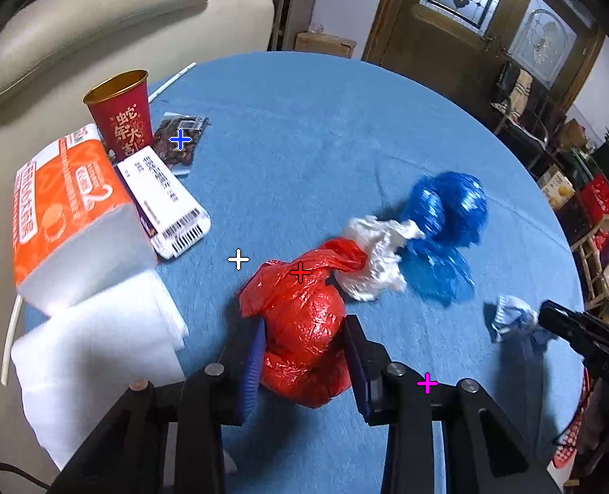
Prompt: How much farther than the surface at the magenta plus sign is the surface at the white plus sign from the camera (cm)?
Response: Around 10.8cm.

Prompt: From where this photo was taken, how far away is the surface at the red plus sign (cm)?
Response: Around 11.1cm.

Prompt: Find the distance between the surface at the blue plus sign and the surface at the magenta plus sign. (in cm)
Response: Around 27.2cm.

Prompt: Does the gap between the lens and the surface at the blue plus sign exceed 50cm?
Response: No.

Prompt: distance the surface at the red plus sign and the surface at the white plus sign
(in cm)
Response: Around 7.6cm.

